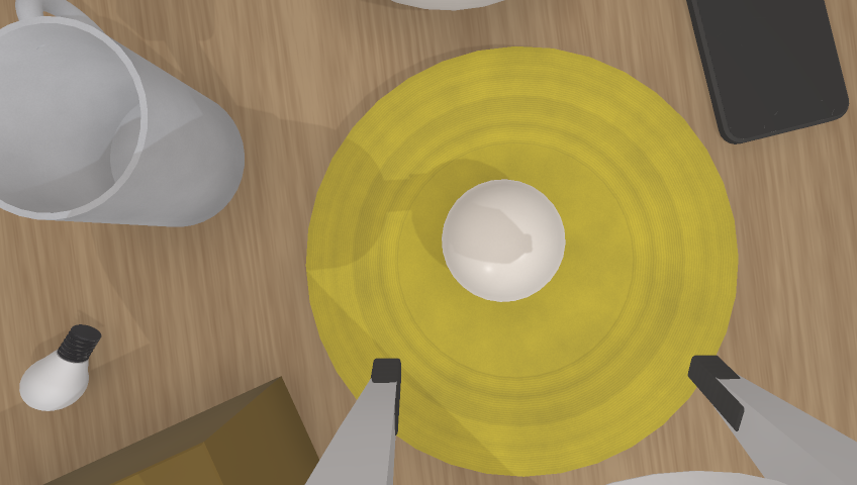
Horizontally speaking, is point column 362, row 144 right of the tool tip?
no
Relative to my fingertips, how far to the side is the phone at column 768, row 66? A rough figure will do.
right 7 in
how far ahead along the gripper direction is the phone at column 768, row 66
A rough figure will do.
7 in
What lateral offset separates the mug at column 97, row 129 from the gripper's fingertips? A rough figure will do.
left 9 in
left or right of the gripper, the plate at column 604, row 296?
right
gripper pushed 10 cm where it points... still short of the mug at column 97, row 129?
yes
